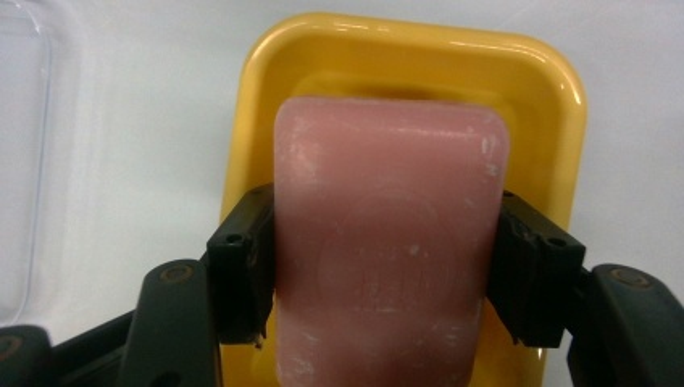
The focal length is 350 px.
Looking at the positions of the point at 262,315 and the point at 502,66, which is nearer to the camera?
the point at 262,315

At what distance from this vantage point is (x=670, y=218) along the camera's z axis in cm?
12.2

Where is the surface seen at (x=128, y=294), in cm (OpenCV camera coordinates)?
(-8.4, 4.0, 13.8)

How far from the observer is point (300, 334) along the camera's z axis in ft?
0.24

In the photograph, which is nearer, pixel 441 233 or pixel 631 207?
pixel 441 233

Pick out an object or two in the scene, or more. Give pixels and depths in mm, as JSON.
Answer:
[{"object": "pink soap bar", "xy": [387, 242], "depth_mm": 67}, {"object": "yellow soap dish", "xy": [404, 60], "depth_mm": 99}]

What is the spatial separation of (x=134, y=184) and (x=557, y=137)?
145mm

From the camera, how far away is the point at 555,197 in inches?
3.61

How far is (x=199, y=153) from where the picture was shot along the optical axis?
0.441 feet

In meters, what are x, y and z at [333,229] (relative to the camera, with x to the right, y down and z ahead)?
(-0.002, 0.007, 0.067)

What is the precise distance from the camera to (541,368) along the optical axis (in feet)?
0.27

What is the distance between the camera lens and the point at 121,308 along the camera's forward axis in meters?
0.14

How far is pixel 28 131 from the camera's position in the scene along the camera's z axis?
5.47 inches

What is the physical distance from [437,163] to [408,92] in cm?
3.9

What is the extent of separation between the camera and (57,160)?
0.454 ft

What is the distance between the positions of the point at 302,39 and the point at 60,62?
0.11 m

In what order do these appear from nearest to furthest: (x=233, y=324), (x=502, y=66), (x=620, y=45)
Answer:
(x=233, y=324) < (x=502, y=66) < (x=620, y=45)
